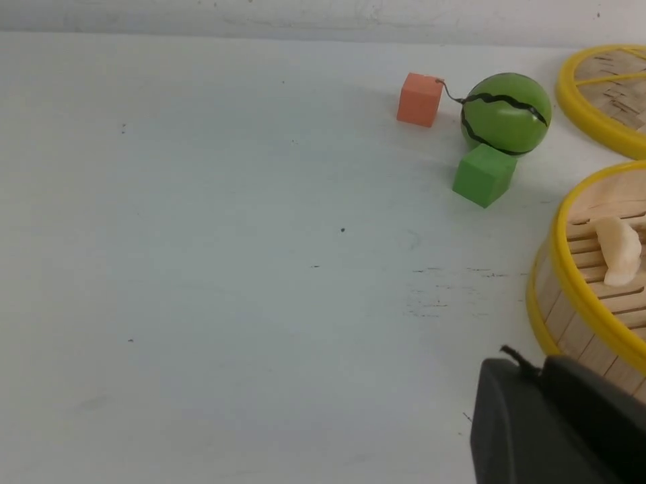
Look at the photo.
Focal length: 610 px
- Check the photo: how much farther is the surface at <427, 66> than the surface at <399, 323>?
[1] 449 mm
[2] 753 mm
[3] 268 mm
[4] 160 mm
- 3
- Which is closer to where the photo was taken from, the surface at <637, 134> or the surface at <64, 283>?
[1] the surface at <637, 134>
[2] the surface at <64, 283>
- 2
- How far from the camera would you say the surface at <21, 444> is?
[1] 52 mm
[2] 98 mm
[3] 343 mm
[4] 183 mm
- 3
